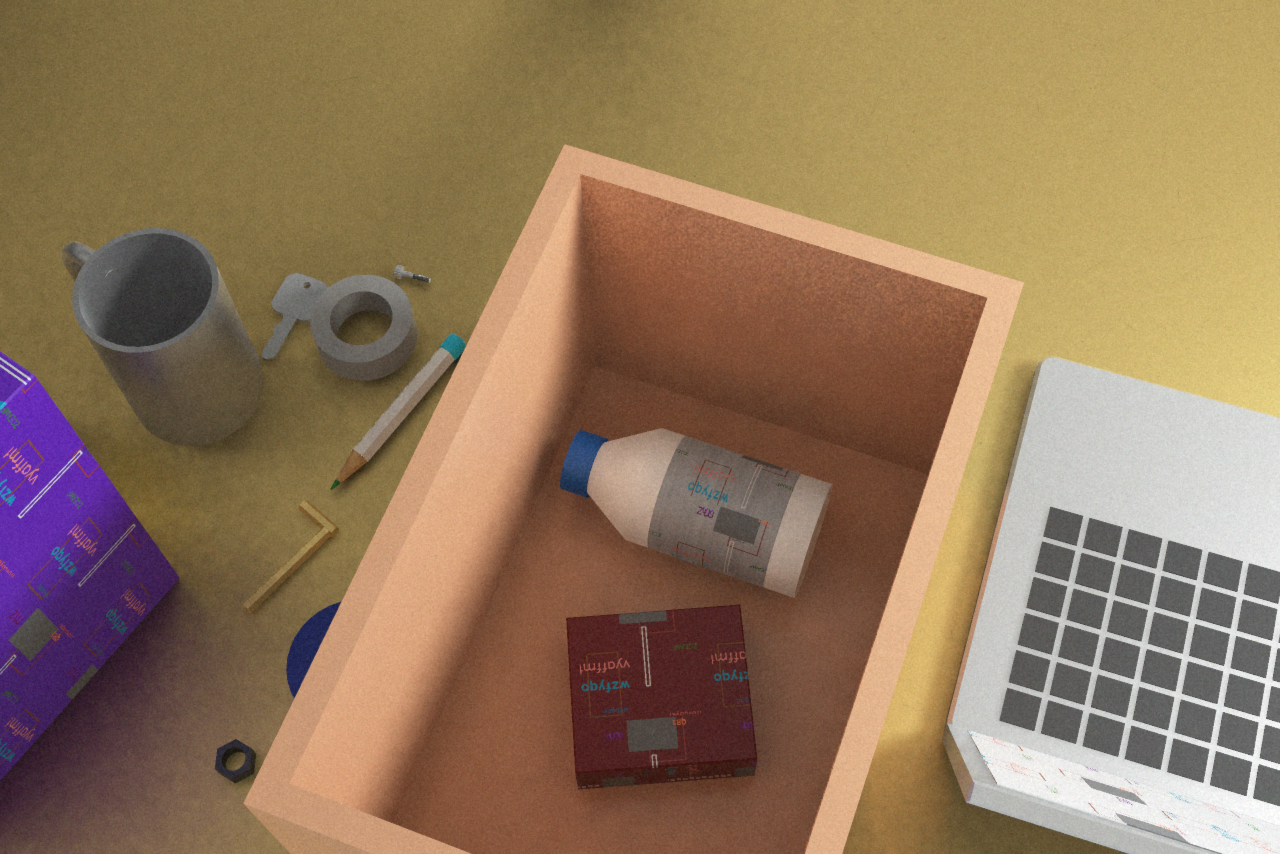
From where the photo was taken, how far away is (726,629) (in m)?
0.742

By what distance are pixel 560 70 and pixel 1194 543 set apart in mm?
429

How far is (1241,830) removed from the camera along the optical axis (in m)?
0.643

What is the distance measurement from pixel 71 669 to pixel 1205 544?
532mm

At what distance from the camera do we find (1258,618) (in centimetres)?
76.0

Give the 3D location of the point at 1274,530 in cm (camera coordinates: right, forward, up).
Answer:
(30.3, 78.1, -4.9)

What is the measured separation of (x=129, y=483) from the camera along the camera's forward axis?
0.814 meters

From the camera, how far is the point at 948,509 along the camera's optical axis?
61.6cm

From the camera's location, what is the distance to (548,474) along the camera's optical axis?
2.655 ft

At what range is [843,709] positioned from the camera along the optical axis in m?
0.753

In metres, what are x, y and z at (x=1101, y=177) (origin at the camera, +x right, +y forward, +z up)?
(0.251, 0.888, 0.135)

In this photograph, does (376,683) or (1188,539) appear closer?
(376,683)

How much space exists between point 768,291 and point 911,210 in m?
0.198

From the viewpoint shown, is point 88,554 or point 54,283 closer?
point 88,554

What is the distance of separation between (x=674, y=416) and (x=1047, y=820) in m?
0.328

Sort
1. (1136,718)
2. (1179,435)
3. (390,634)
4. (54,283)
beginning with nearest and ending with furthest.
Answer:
(390,634), (1136,718), (1179,435), (54,283)

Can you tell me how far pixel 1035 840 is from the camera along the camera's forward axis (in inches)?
28.66
